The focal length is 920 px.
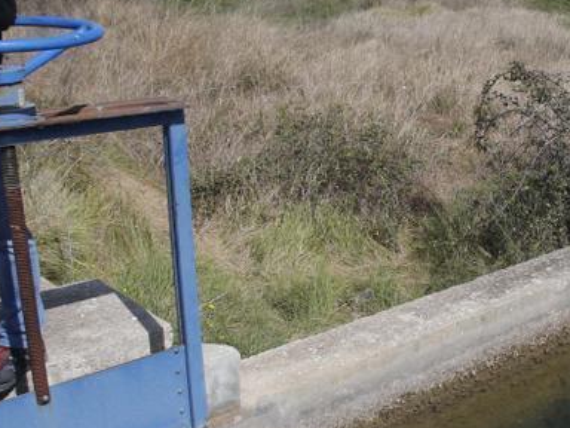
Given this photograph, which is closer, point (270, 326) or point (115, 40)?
point (270, 326)

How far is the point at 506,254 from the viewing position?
4.96 meters

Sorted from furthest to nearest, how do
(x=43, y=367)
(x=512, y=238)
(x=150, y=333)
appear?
(x=512, y=238) > (x=150, y=333) > (x=43, y=367)

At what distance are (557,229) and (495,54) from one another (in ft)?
15.4

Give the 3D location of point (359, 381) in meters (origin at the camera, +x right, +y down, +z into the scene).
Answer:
(0.30, 0.65, 3.60)

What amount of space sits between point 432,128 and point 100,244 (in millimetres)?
3124

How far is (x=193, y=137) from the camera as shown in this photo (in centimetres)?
620

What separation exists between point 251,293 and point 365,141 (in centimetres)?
177

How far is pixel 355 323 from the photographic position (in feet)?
12.5

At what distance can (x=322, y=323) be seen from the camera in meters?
4.28

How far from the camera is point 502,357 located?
409 centimetres

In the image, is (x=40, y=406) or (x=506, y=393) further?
(x=506, y=393)

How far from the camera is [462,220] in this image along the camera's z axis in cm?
526

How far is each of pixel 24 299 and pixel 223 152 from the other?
11.1 ft

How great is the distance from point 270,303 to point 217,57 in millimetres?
3974

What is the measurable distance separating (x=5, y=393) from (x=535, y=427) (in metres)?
2.14

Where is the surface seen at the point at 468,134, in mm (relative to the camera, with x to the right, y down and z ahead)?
(1428, -622, 7064)

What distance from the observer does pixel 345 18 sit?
467 inches

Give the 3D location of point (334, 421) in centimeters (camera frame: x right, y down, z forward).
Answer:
(20, 80, 357)

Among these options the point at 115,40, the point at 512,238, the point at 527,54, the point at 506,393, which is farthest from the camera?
the point at 527,54

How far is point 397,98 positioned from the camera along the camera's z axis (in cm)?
733

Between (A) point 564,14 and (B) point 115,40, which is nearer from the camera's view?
(B) point 115,40

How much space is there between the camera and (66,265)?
4.72 meters
